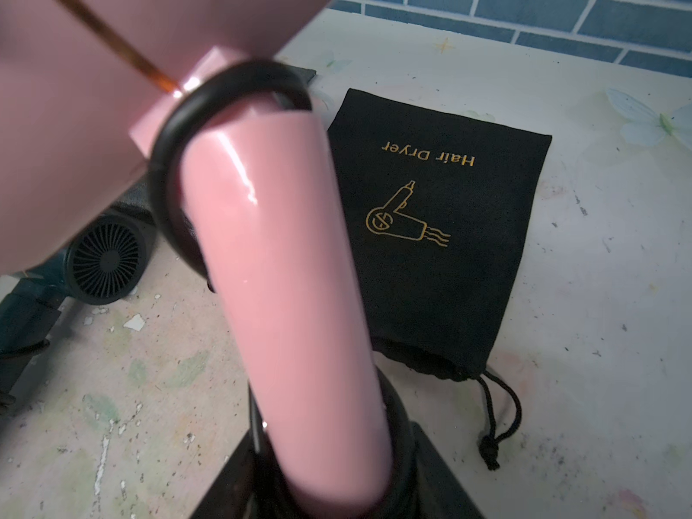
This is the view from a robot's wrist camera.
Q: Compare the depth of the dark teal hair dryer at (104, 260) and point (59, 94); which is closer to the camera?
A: point (59, 94)
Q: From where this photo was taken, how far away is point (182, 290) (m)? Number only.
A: 0.242
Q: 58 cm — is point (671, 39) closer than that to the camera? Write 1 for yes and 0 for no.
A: 1
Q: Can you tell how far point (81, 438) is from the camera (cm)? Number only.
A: 19.0
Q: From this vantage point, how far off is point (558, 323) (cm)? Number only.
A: 23.6
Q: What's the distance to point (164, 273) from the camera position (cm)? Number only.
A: 24.9
